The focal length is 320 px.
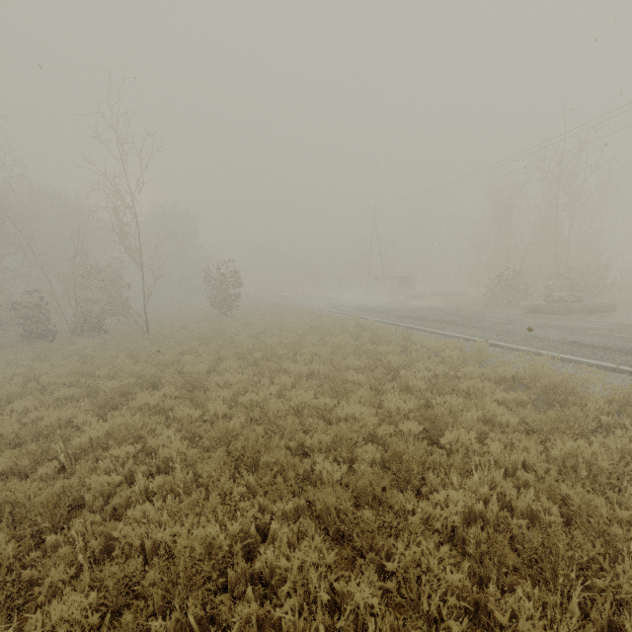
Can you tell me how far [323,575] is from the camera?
3.15 m

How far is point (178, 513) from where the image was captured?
14.3 feet

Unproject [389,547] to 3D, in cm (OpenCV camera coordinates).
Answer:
(82, 258, 352)

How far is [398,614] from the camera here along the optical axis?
121 inches

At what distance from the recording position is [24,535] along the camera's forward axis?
13.5 ft

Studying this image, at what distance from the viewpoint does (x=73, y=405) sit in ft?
27.5

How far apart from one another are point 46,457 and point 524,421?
914 centimetres

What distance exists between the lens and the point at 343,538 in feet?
13.1

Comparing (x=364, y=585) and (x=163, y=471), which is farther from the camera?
(x=163, y=471)

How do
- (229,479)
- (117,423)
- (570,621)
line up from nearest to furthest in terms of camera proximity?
1. (570,621)
2. (229,479)
3. (117,423)

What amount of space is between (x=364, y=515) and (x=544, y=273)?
93.8 feet

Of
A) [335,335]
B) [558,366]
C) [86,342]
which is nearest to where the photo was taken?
[558,366]

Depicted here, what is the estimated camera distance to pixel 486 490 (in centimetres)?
417

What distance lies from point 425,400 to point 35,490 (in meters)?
7.28

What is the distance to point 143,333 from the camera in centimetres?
1922

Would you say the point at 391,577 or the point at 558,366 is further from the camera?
the point at 558,366

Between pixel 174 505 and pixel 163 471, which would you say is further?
pixel 163 471

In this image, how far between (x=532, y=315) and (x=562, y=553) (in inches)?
685
